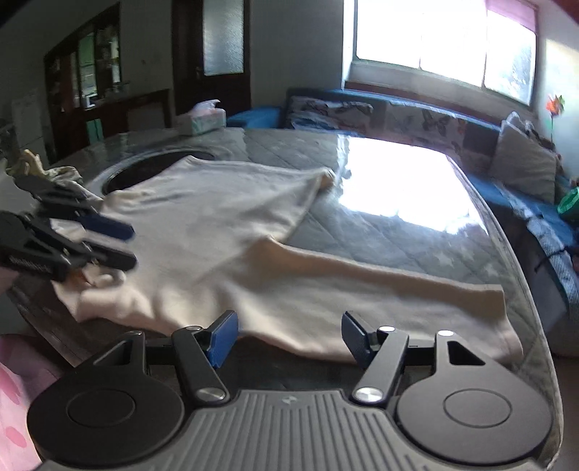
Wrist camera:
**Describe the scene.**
A long-sleeved, pale beige garment is spread out on a shiny grey table, with a black gripper in the foreground and another at the left. Blue seating with cushions runs along the far side and the right of the table. Bright windows light the room from behind.

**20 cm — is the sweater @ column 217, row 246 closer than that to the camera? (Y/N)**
N

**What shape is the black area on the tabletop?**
Round

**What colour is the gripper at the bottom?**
Black

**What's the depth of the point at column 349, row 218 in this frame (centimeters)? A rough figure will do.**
31 cm

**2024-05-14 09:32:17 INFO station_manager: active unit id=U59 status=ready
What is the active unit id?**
U59

